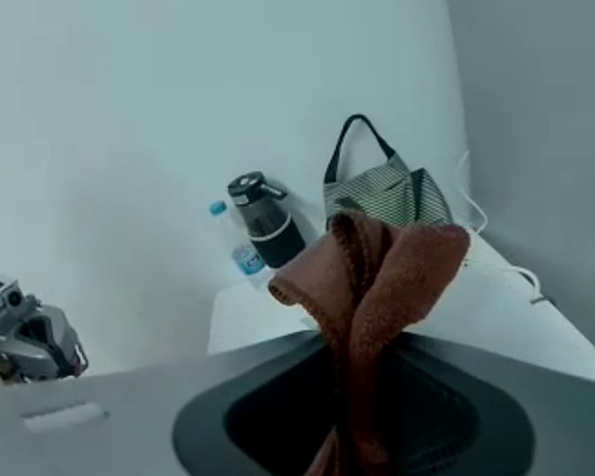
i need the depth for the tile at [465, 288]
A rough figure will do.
can't see any tile

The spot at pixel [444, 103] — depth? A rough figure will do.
46cm

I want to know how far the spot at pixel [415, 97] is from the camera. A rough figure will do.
46cm

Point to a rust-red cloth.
[362, 314]

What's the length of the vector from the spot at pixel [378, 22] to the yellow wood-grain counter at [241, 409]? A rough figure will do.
yellow wood-grain counter not found

